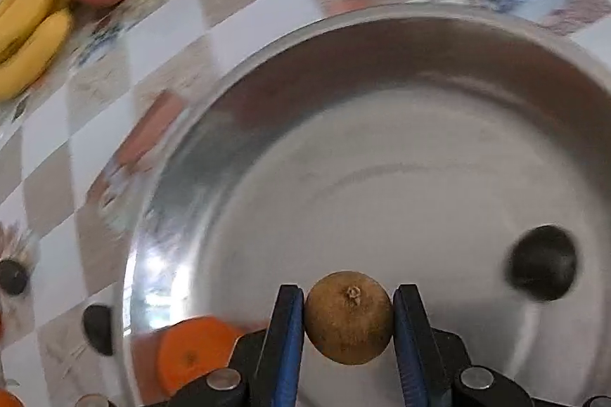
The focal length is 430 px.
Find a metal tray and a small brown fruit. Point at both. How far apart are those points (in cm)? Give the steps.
Metal tray: pixel (398, 143), depth ≈ 18.7 cm
Small brown fruit: pixel (346, 318), depth ≈ 11.3 cm
Gap in the image plane ≈ 5.9 cm
Depth gap = 18.7 - 11.3 = 7.4 cm
Distance = √(gap in the image plane² + depth gap²) = √(5.9² + 7.4²) = 9.5 cm
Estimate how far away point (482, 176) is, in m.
0.170
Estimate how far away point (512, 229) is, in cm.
16.0
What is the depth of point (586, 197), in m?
0.149
